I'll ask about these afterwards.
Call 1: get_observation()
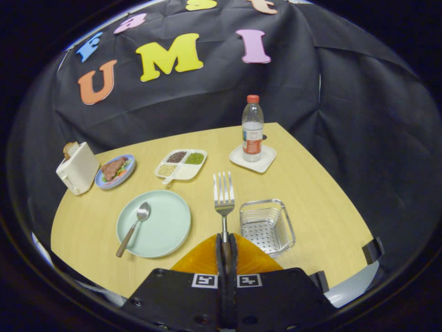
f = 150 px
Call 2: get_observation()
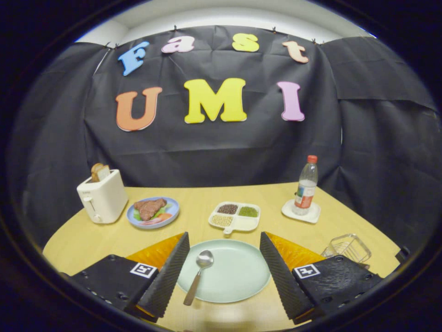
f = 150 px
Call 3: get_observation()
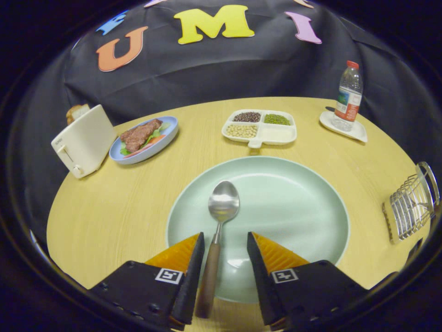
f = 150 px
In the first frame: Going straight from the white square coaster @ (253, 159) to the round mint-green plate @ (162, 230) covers 35 centimeters.
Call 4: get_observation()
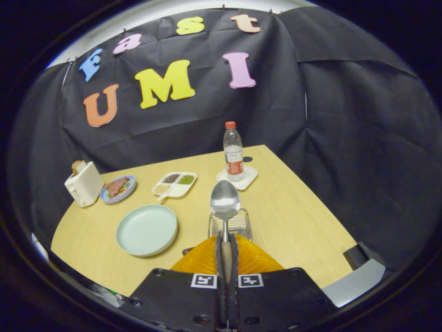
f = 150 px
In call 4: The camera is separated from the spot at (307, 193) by 39 centimeters.
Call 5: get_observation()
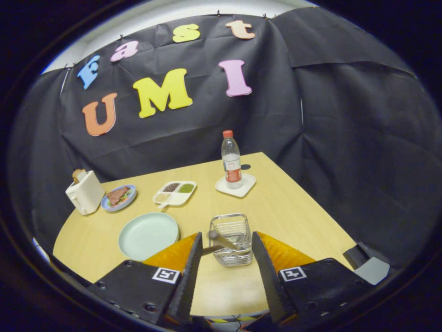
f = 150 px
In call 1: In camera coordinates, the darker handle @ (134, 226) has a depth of 28 centimeters.
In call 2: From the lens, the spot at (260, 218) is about 45 centimeters away.
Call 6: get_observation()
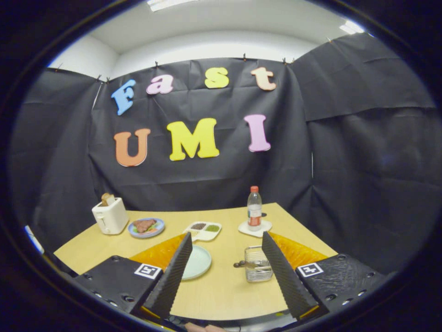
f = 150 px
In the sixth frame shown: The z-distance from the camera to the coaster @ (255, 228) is 57 centimeters.
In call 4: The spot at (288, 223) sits 31 centimeters from the camera.
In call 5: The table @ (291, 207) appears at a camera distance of 38 centimeters.
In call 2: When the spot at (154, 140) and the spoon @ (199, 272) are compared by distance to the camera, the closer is the spoon @ (199, 272).
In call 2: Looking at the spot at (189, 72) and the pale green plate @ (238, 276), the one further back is the spot at (189, 72).
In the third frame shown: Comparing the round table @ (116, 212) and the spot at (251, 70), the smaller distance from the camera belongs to the round table @ (116, 212).
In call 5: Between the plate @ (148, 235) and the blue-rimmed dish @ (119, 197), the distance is 31 centimeters.
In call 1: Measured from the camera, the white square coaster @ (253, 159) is 45 centimeters away.
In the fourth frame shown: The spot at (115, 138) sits 78 centimeters from the camera.
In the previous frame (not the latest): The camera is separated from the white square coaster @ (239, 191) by 51 centimeters.
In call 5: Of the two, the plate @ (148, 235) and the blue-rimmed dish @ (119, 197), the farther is the blue-rimmed dish.
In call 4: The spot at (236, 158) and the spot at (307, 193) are 26 centimeters apart.
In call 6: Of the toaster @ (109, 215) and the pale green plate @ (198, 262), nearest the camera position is the pale green plate.
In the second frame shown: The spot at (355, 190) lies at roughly 68 centimeters from the camera.
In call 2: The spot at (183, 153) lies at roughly 81 centimeters from the camera.
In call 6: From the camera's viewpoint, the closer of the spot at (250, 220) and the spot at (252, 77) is the spot at (250, 220).
